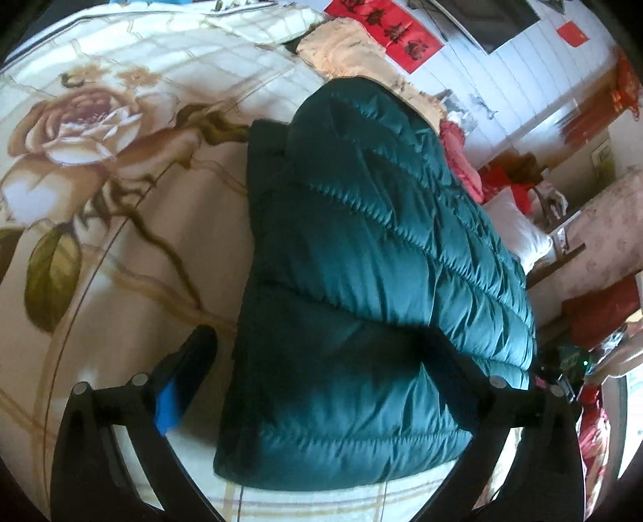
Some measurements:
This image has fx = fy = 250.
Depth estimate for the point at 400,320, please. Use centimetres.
9.6 cm
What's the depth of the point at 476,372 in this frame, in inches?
2.6 in
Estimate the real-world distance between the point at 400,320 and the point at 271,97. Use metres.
0.298 m
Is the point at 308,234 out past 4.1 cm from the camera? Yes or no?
Yes
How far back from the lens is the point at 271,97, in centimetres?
25.8 cm
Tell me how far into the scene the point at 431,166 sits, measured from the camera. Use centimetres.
14.8 cm
